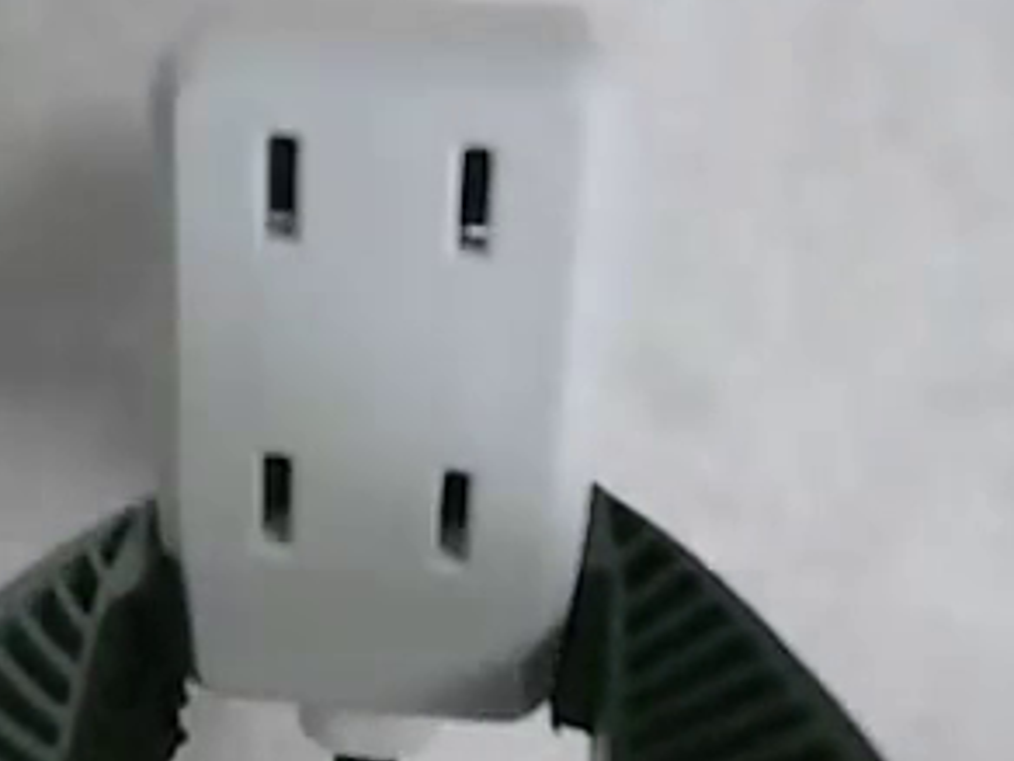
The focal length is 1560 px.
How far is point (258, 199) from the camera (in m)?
0.100
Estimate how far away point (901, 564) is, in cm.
15.4
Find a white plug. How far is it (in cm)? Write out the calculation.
Location: (383, 161)
Endpoints: (175, 375), (588, 375)
Size in pixels = 588 - 175 = 413 px
True size ≈ 2.7 cm
Distance = focal length * true size / size in pixels = 1560 * 2.7 / 413 = 10.2 cm
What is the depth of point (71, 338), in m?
0.148
